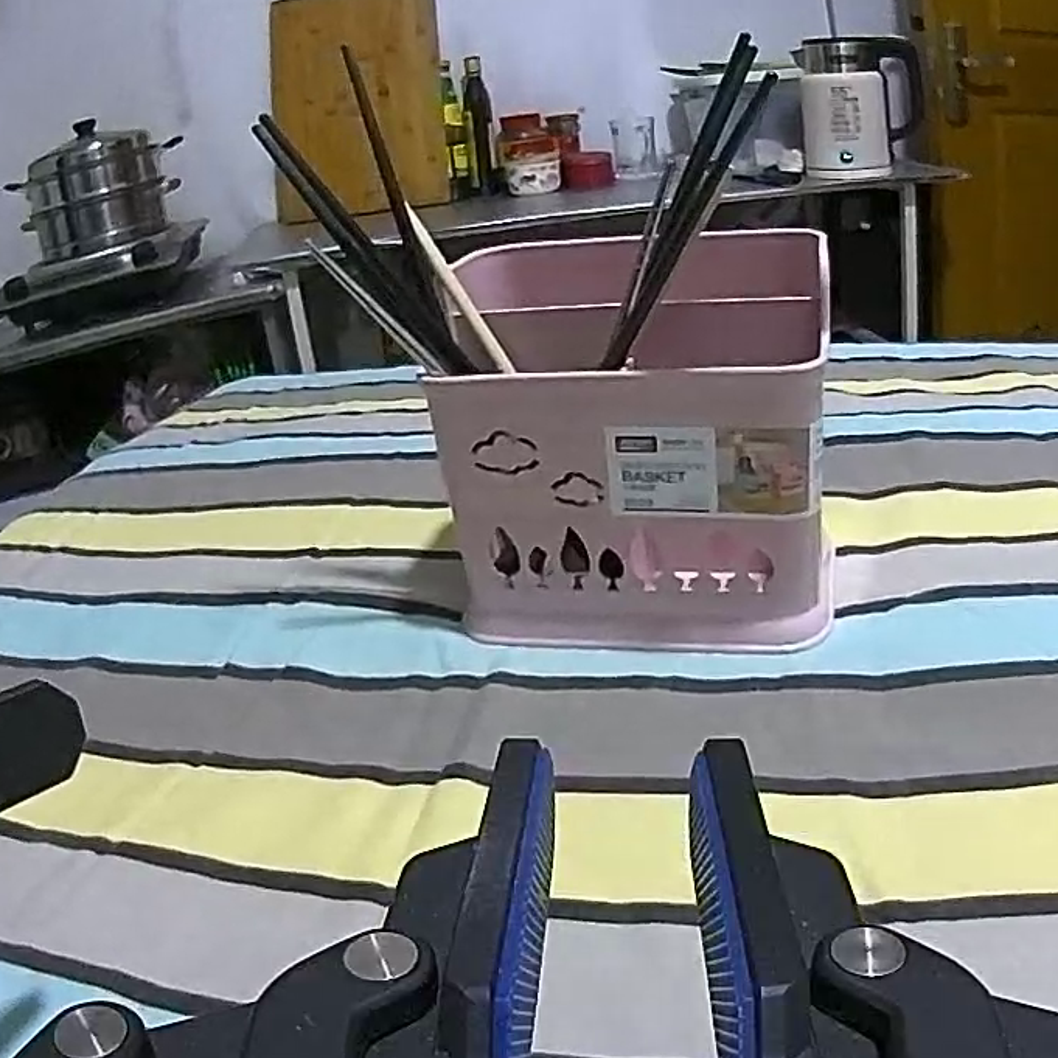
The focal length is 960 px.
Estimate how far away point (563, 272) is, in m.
0.396
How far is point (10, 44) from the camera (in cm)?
137.1
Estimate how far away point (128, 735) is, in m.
0.334
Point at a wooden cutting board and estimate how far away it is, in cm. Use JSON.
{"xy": [390, 25], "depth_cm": 151.8}
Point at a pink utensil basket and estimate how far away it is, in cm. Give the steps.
Position in the image: (650, 502)
Opposite edges: (436, 445), (818, 439)
Apparent size = √((818 - 436)² + (445 - 439)²) = 382 px
True size ≈ 13.7 cm
Distance from the camera = focal length × true size / apparent size = 960 × 13.7 / 382 = 34.4 cm
